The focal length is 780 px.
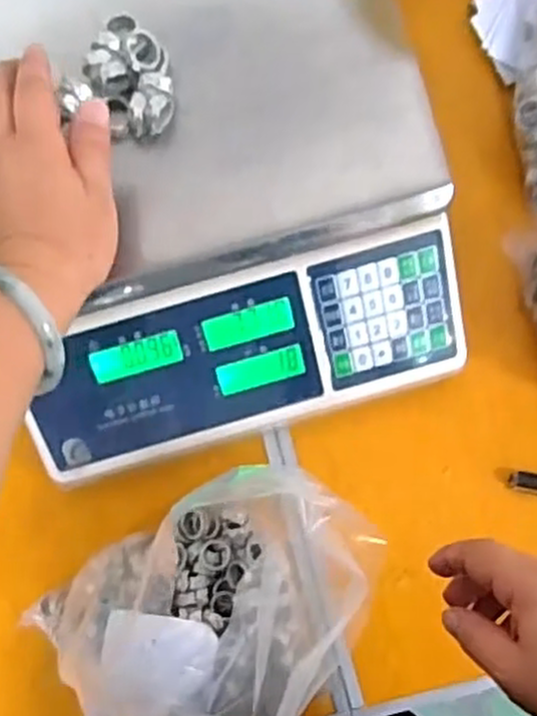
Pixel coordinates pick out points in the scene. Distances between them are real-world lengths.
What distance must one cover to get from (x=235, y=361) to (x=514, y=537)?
23.6cm

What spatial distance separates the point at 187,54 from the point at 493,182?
0.756ft

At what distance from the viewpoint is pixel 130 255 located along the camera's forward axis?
0.485m

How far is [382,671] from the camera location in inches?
20.46

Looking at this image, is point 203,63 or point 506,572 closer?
point 506,572

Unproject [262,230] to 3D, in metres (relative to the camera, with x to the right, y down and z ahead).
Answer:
(-0.003, -0.070, 0.475)

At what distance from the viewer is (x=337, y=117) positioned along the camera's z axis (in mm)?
484

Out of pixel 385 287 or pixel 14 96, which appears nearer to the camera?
pixel 14 96

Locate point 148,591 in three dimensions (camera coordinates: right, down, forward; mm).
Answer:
(-81, 157, 508)

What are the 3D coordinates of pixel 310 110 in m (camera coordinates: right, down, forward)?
(0.024, -0.138, 0.485)

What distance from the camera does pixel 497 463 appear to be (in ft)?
1.813

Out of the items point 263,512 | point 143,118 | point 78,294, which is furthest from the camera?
point 263,512

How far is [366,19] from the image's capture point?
497 mm

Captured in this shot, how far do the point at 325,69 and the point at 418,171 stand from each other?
0.259ft

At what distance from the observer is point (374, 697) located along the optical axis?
1.698 feet

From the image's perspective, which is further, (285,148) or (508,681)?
(285,148)

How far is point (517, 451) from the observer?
55.7 centimetres

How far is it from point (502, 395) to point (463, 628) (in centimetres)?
22.1

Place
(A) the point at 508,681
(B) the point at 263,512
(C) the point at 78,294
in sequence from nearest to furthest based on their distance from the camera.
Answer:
(A) the point at 508,681, (C) the point at 78,294, (B) the point at 263,512

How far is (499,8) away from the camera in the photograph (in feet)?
1.966

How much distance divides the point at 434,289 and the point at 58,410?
0.252 metres

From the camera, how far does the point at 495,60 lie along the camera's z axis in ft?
1.961

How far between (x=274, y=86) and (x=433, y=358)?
0.191 meters
